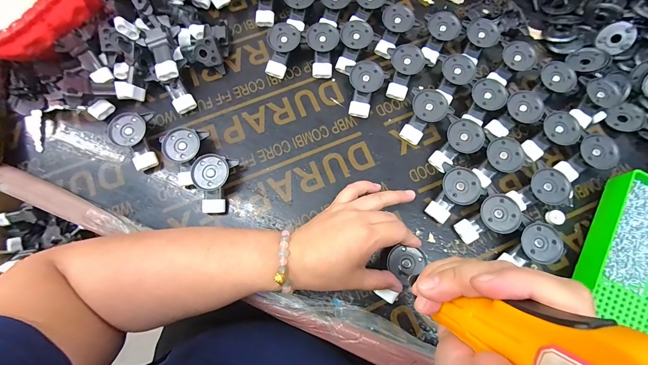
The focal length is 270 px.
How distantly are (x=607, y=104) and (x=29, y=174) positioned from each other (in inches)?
28.09

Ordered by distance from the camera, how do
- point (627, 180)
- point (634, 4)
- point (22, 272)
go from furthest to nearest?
point (634, 4) → point (627, 180) → point (22, 272)

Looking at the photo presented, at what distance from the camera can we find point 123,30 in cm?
34.1

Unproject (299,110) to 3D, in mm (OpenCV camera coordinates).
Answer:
(-33, -96, 367)

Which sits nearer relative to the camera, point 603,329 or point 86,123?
point 603,329

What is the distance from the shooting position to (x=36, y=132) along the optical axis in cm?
35.0

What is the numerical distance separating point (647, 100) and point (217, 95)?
0.566m

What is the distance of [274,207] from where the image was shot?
33.8 centimetres

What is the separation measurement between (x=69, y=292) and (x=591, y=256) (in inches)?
20.70

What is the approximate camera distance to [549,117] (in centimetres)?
34.0

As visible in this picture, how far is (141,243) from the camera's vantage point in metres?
0.270

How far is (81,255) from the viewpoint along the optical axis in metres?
0.265

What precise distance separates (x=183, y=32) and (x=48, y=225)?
0.501 meters

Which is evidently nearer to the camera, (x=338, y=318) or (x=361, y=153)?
(x=338, y=318)

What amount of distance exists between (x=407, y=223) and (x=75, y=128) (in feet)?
1.451

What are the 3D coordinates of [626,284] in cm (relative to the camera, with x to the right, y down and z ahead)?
(33.3, 11.2, 30.2)

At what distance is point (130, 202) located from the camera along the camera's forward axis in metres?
0.334

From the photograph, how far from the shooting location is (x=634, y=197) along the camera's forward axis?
316 mm

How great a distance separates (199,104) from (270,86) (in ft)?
0.318

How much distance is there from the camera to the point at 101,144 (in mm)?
350

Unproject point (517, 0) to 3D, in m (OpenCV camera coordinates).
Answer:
(0.293, -0.276, 0.415)

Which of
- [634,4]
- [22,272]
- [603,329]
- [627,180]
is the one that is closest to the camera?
[603,329]

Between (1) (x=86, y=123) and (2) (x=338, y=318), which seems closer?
(2) (x=338, y=318)
